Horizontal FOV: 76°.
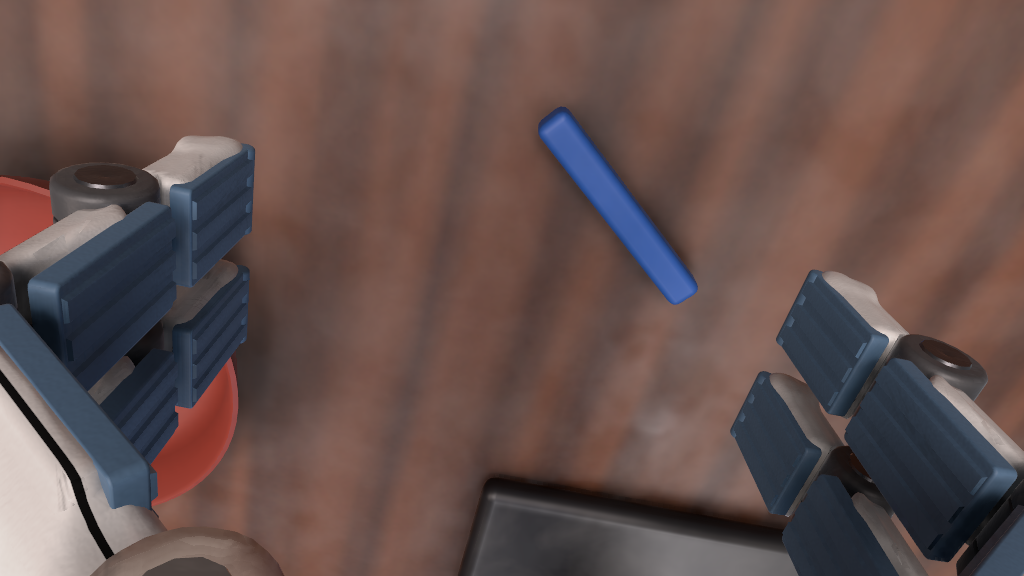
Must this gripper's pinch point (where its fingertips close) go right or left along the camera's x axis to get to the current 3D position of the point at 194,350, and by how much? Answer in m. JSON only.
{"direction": "left", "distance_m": 0.062}

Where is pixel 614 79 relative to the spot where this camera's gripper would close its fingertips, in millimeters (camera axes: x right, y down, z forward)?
(42, -93, 131)

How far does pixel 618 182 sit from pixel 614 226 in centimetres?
2.0

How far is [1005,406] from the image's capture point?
35.8 centimetres

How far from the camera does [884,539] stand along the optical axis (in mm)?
114

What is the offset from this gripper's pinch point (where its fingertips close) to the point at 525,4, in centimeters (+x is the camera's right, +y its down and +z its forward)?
(0.4, -11.9, 11.7)

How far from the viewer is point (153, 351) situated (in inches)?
4.47

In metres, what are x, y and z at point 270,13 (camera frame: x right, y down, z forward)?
(-0.100, -0.113, 0.269)

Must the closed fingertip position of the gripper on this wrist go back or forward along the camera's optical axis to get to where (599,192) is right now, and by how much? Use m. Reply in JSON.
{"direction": "forward", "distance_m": 0.138}

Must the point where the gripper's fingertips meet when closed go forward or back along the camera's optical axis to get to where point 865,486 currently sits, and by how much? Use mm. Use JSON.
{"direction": "back", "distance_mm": 24}

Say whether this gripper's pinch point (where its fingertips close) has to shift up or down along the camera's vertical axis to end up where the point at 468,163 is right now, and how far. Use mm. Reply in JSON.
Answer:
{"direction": "up", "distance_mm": 60}

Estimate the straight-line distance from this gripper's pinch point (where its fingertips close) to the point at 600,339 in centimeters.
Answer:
19.9

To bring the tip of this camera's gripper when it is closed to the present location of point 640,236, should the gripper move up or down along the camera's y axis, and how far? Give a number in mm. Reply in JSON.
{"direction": "up", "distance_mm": 27}

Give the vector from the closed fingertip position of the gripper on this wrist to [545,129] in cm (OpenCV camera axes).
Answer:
(1.2, -7.0, 12.6)

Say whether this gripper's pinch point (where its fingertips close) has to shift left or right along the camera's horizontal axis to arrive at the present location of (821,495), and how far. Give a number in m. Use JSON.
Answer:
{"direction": "right", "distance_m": 0.057}

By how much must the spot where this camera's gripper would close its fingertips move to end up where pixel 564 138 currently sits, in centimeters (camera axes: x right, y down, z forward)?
(2.1, -6.7, 12.7)

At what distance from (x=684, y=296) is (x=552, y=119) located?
0.347ft

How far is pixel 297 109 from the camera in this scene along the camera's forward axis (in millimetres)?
288

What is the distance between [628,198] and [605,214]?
1.2cm

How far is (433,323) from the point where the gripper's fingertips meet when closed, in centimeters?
19.5
